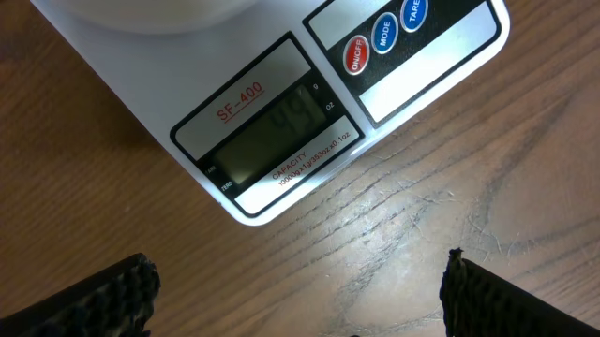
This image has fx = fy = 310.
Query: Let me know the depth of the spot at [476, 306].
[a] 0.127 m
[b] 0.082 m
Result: b
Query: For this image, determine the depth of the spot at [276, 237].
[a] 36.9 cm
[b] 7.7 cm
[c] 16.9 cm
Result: c
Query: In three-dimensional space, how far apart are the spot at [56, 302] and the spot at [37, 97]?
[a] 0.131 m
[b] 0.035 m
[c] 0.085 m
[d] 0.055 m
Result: a
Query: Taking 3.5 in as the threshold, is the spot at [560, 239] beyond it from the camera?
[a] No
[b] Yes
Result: b
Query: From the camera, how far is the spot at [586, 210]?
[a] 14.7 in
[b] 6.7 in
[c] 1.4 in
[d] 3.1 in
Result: b
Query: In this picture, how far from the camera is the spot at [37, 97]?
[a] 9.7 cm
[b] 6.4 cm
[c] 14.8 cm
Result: c
